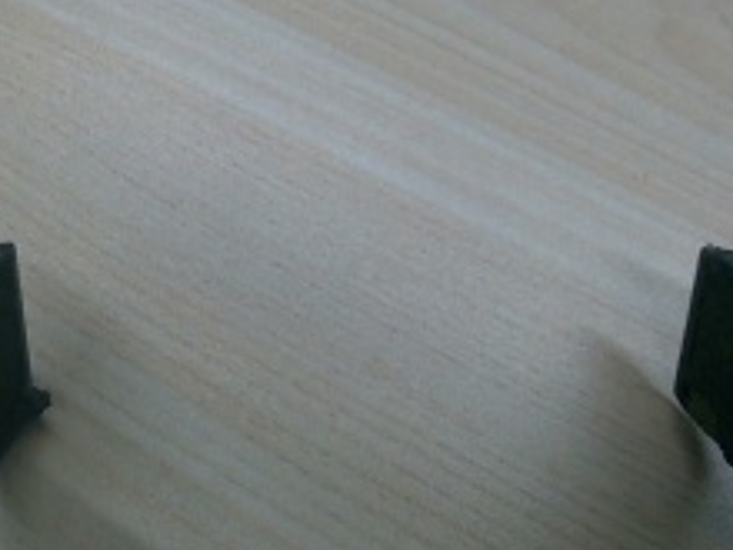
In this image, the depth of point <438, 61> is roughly 12.8 cm.
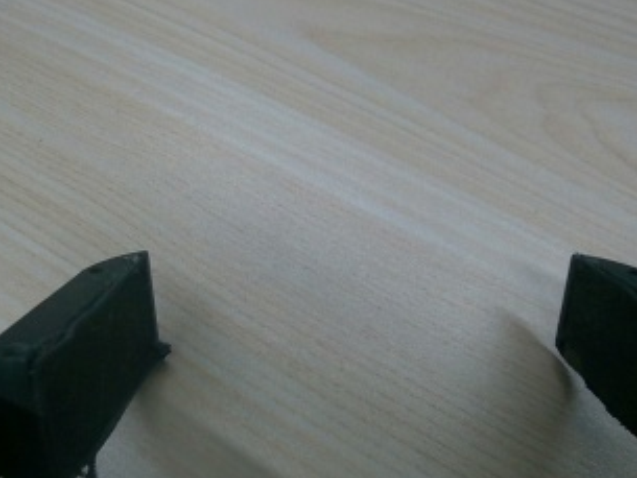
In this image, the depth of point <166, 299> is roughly 10.4 cm.
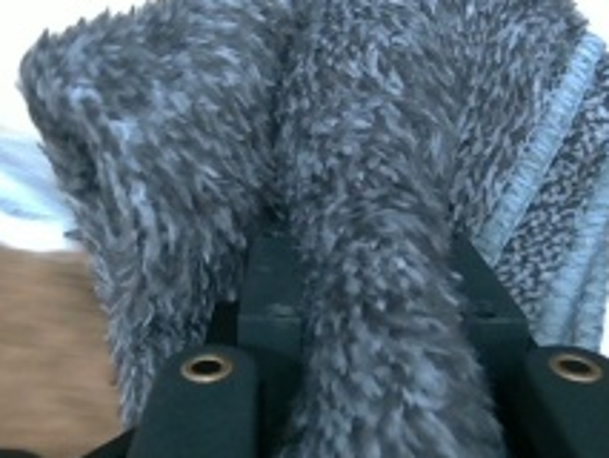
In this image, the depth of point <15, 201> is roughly 21.8 cm.
